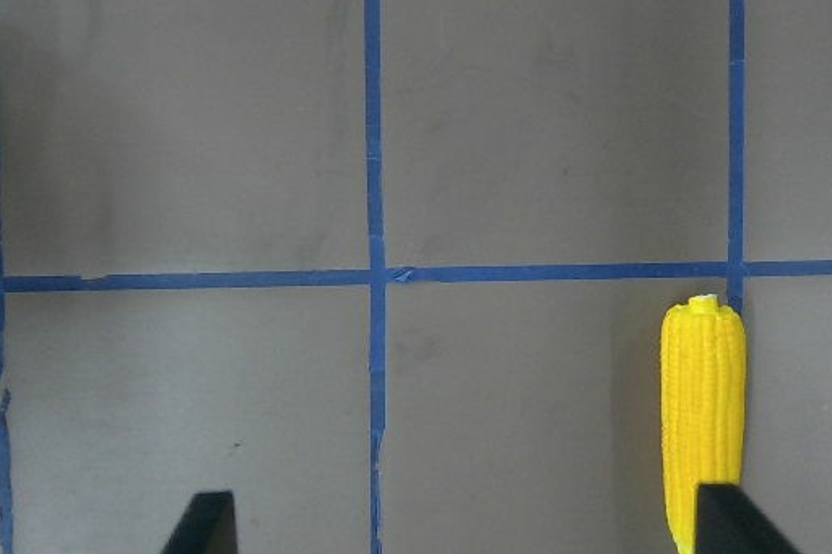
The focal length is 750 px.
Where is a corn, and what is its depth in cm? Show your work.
Position in the image: (702, 332)
Edge pixels: (662, 440), (741, 440)
Apparent size = 741 - 662 = 79 px
Real size ≈ 4.7 cm
Distance = focal length · real size / apparent size = 750 · 4.7 / 79 = 44.6 cm
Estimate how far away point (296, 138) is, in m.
0.483
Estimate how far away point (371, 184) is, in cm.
48.6
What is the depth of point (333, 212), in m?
0.487
